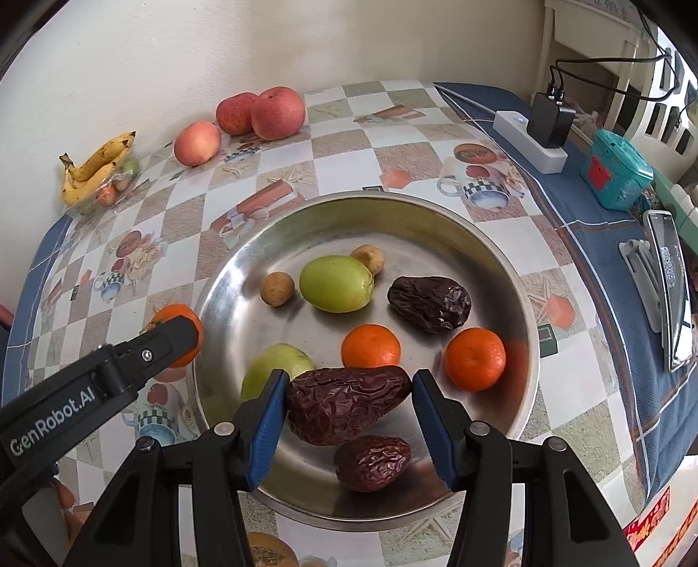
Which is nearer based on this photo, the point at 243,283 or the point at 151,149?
the point at 243,283

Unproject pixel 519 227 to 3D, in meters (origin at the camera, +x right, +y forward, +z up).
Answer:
(0.161, 0.224, 0.056)

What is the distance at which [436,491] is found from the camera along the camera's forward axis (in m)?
0.12

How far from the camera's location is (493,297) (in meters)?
0.18

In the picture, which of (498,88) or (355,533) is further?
(498,88)

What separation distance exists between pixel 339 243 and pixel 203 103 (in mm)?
438

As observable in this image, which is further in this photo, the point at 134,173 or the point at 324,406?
the point at 134,173

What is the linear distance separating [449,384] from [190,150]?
1.358ft

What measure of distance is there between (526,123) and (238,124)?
41.8 cm

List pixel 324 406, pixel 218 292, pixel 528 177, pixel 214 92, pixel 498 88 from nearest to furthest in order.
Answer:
1. pixel 324 406
2. pixel 218 292
3. pixel 528 177
4. pixel 214 92
5. pixel 498 88

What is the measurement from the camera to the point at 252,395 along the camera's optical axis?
149mm

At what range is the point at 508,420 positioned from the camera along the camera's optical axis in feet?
0.41

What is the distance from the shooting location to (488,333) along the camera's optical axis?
0.15 m

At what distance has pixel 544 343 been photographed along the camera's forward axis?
0.557ft

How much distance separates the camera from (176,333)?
0.373ft

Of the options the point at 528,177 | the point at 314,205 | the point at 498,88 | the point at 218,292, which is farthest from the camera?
the point at 498,88

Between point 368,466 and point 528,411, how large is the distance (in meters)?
0.10

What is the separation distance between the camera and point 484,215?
0.771ft

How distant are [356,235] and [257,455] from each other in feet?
0.62

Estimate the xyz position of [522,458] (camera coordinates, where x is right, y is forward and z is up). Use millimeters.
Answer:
(54, 61, -53)

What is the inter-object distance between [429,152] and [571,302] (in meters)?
0.21

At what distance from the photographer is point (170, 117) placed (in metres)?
0.39

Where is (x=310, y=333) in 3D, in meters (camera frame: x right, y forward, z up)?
(-0.028, 0.199, -0.036)
